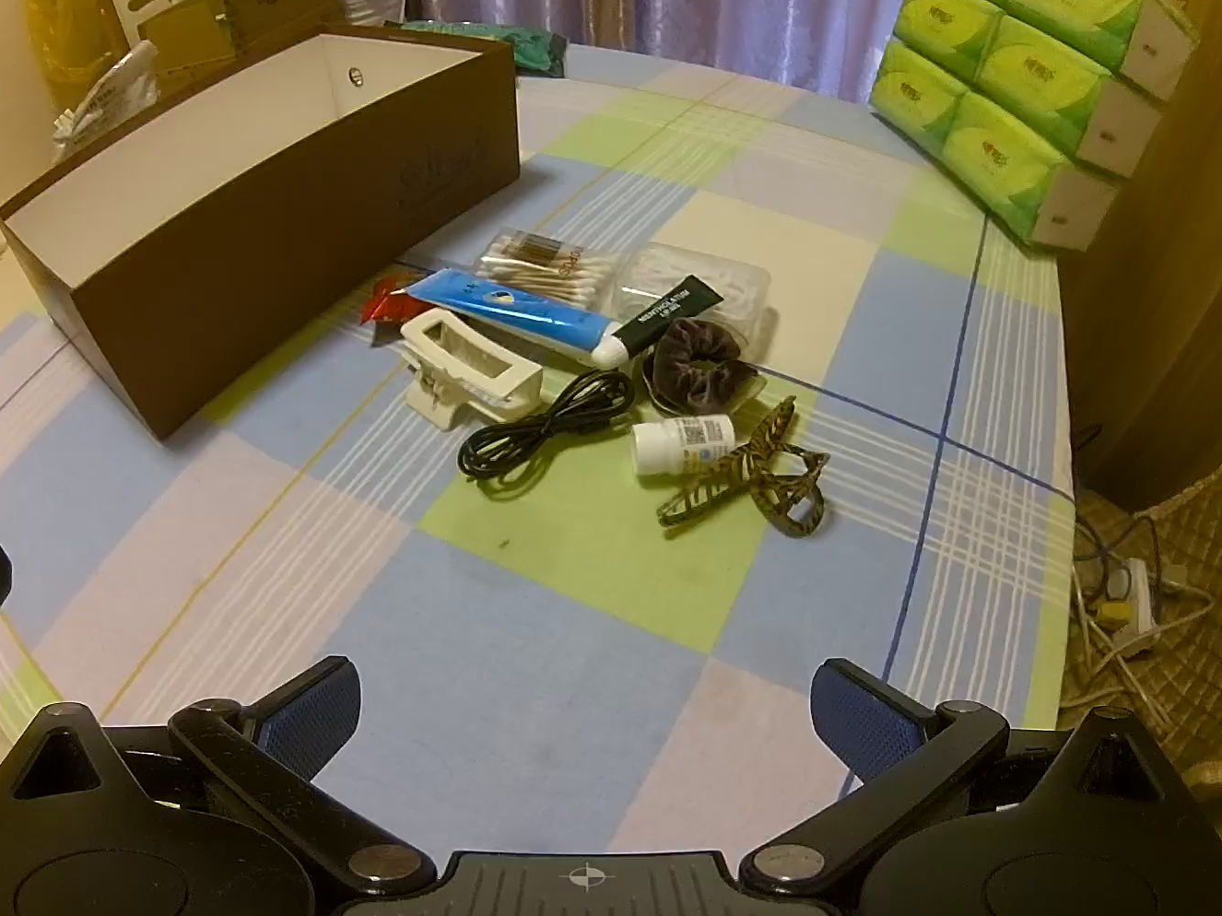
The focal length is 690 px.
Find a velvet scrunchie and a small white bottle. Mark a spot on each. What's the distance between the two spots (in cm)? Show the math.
Velvet scrunchie: pixel (692, 366), depth ≈ 34.4 cm
Small white bottle: pixel (680, 440), depth ≈ 31.5 cm
Gap in the image plane ≈ 4.2 cm
Depth gap = 34.4 − 31.5 = 2.9 cm
Straight-line distance = √(gap in the image plane² + depth gap²) = √(4.2² + 2.9²) = 5.1 cm
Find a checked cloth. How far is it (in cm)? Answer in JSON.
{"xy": [570, 616], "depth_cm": 29.0}
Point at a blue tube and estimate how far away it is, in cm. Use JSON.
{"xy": [522, 313], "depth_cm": 36.7}
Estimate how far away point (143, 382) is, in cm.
32.1
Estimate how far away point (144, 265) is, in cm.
28.7
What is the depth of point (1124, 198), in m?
0.51
